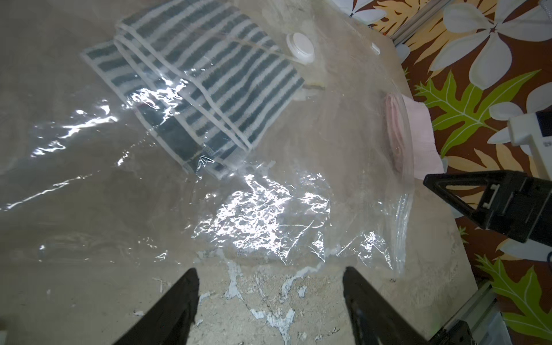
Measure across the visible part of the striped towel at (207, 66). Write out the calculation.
Actual span ~ 19.0 cm
Opposite edges: (143, 124), (255, 24)
Span in the image = sqrt((255 - 143)**2 + (124 - 24)**2) = 150 px
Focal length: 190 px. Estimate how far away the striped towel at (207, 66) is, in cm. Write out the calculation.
Distance from the camera = focal length * actual span / span in the image = 190 * 19.0 / 150 = 24.1 cm
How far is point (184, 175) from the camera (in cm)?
22.4
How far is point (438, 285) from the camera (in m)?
0.40
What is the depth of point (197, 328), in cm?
19.2
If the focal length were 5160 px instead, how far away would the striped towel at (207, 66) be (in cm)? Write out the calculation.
Distance from the camera = focal length * actual span / span in the image = 5160 * 19.0 / 150 = 653.6 cm
